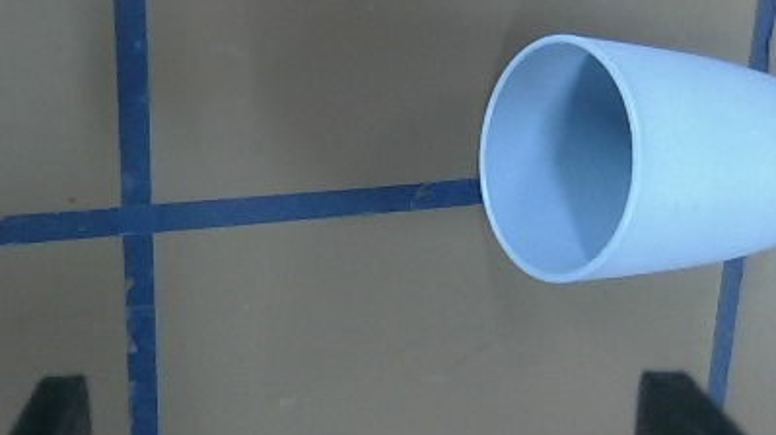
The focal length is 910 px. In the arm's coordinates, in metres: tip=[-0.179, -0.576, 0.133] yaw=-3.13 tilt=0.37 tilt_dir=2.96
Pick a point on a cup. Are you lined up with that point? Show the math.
Cup: at (636, 160)
Going straight down, the gripper lands at: (172, 179)
Offset right in the image ≈ 0.114 m
Offset up in the image ≈ 0.015 m
Image right, in the arm's axes = (cos(yaw), sin(yaw)) = (cos(-3.13), sin(-3.13)) = (-1.000, -0.012)
Image up, in the arm's axes = (-sin(yaw), cos(yaw)) = (0.012, -1.000)
Move = offset right · image right + offset up · image up = 0.114 · (-1.000, -0.012) + 0.015 · (0.012, -1.000) = (-0.114, -0.016) m
New position = tip + move = (-0.179, -0.576) + (-0.114, -0.016) = (-0.293, -0.592) m
Distance to move = √((-0.114)² + (-0.016)²) = 0.115 m
Lined up (within 0.02 m)? 0.115 ≥ 0.02, so no
